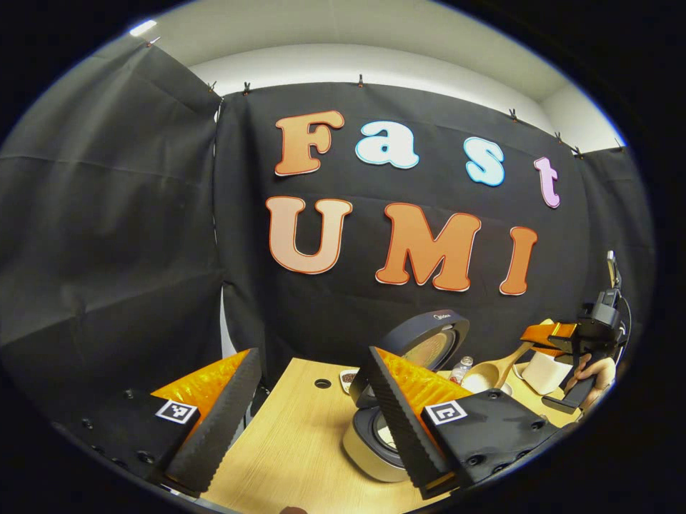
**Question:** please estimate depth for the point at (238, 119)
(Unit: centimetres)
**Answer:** About 78 centimetres.

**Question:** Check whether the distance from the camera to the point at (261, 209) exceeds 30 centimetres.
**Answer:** Yes

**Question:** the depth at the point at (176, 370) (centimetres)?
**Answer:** The depth is 54 centimetres.

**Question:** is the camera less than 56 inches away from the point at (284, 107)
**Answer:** Yes

